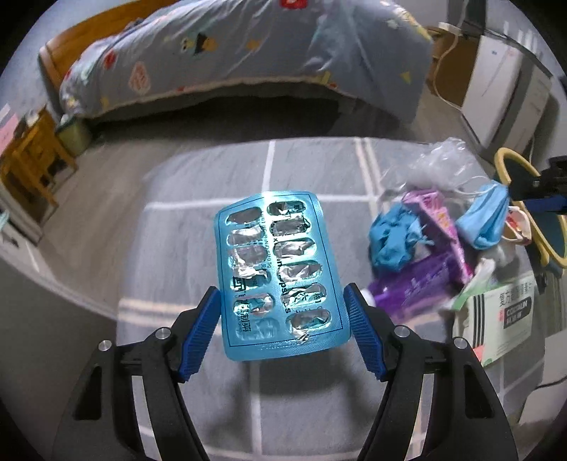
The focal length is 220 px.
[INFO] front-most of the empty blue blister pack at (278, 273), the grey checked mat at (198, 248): the empty blue blister pack
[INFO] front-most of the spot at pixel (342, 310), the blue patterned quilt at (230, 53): the spot at pixel (342, 310)
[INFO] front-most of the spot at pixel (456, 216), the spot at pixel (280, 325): the spot at pixel (280, 325)
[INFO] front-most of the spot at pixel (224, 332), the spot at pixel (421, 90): the spot at pixel (224, 332)
